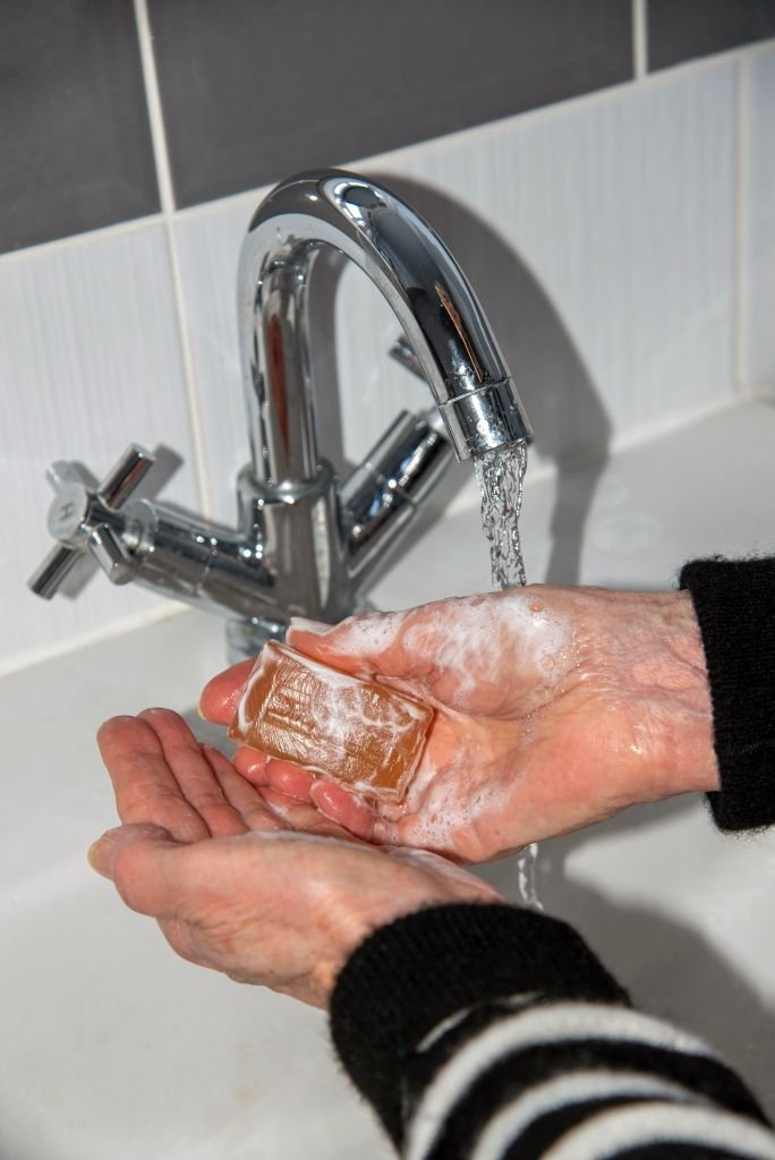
how long the striped cuff located at (449, 983) in real life
Answer in metres. Roughly is fine. Digits only.
0.08

Given the water stream located at (509, 572) and the striped cuff located at (449, 983), return the one closer to the camera.
striped cuff

What's the physical length of the water stream located at (509, 572)? Answer in metres. Roughly is fine. Digits only.
0.16

